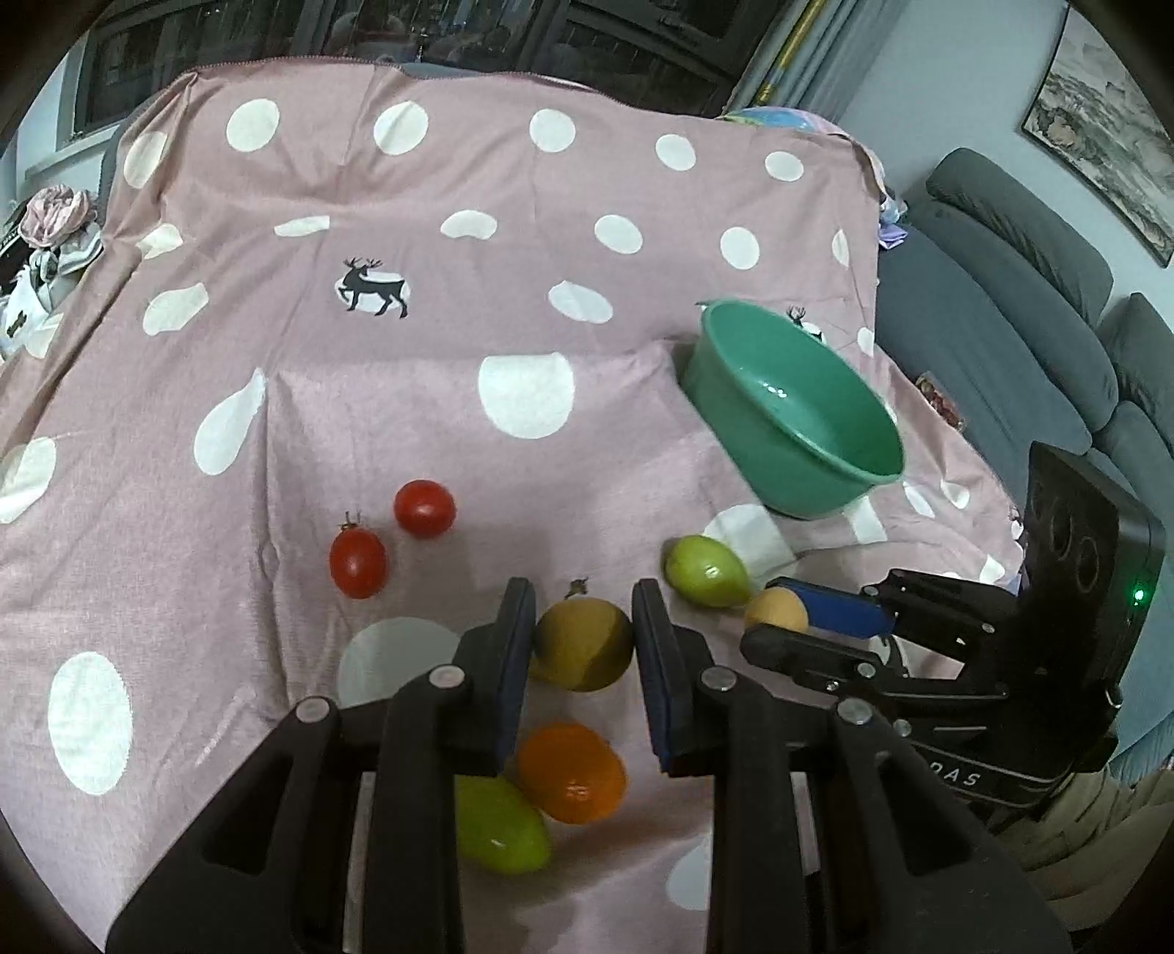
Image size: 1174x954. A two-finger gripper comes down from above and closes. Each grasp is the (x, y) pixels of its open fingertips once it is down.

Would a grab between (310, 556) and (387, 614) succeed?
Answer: No

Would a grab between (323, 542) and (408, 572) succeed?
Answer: Yes

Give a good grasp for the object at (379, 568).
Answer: [[337, 624], [376, 516]]

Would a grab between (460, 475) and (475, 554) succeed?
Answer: No

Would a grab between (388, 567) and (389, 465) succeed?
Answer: No

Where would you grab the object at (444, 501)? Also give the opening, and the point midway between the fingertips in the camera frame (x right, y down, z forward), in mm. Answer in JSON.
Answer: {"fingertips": [[405, 471], [445, 561]], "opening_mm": 56, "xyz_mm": [-82, 17, 215]}

